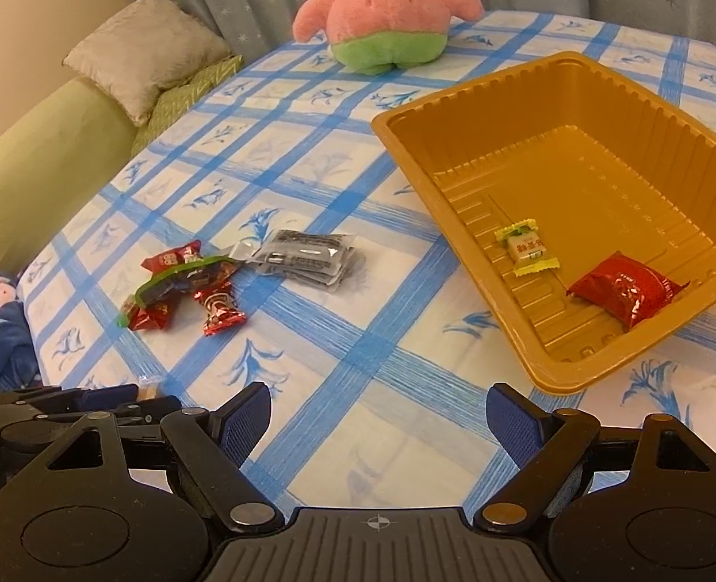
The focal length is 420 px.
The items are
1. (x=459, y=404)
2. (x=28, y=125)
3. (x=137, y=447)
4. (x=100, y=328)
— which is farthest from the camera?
(x=28, y=125)

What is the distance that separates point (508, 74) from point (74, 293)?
522 mm

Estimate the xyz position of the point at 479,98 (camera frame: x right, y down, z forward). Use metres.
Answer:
(0.103, -0.164, 0.333)

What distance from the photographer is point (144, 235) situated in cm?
46.0

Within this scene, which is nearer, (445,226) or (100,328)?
(445,226)

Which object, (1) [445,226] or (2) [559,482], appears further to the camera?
(1) [445,226]

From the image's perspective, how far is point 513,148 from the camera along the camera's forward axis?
0.356 metres

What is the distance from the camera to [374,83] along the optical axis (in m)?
0.516

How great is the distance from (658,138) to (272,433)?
1.139 ft

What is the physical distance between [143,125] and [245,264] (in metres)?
1.040

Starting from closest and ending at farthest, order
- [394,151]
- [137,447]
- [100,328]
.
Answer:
[137,447] < [394,151] < [100,328]

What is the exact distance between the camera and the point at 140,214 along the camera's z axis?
49.7cm

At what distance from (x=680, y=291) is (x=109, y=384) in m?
0.438

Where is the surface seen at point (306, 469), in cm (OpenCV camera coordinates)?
(-3.0, 10.4, 23.5)

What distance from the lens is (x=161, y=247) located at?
1.414 ft

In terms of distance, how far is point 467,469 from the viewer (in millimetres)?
208

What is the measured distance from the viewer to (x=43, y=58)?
1092mm

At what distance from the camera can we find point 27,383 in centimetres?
79.4

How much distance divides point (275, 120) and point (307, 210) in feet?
0.730

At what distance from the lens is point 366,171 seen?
402 millimetres

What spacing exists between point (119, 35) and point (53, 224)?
0.643 metres

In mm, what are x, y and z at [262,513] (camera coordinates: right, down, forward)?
(-15, 34, 58)

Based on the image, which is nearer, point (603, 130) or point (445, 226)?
point (445, 226)
